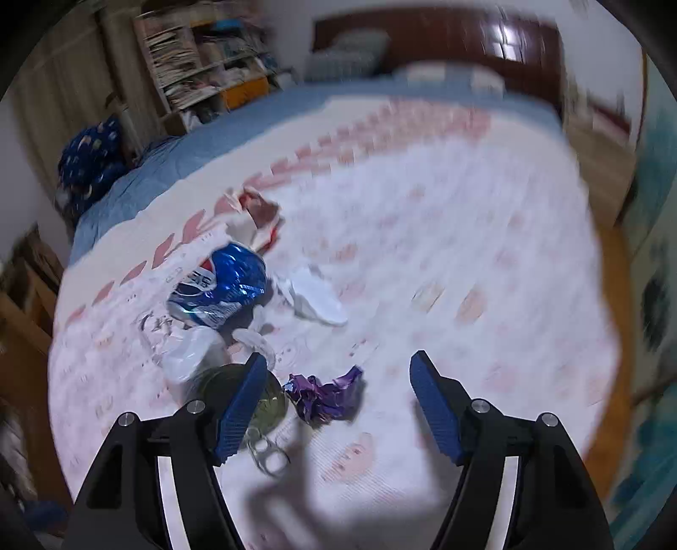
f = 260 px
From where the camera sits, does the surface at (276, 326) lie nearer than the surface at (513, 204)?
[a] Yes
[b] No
a
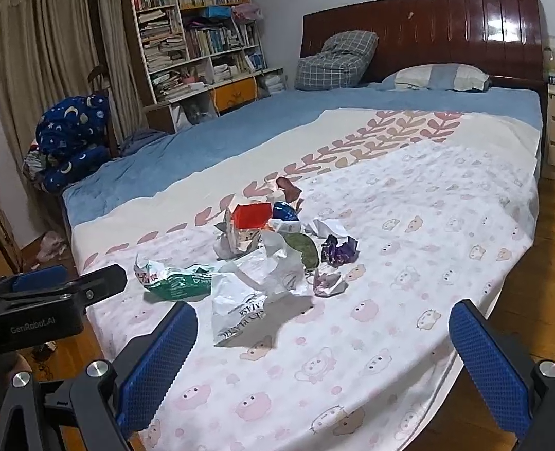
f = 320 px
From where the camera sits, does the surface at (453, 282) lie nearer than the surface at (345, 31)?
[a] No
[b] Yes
b
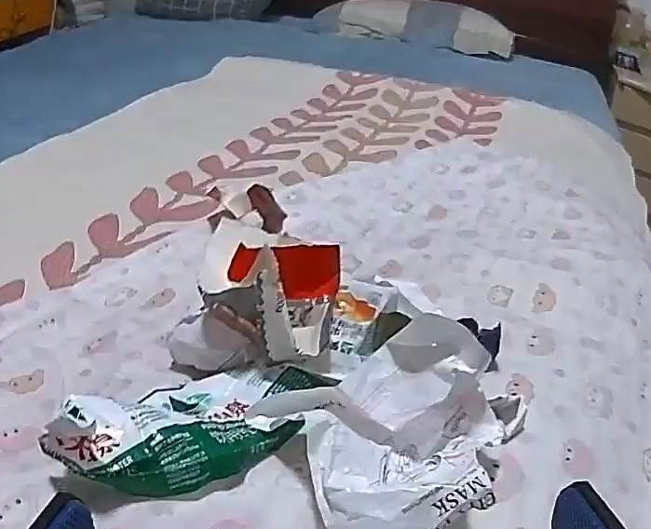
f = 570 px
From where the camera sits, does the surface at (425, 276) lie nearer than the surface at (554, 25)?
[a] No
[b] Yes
b
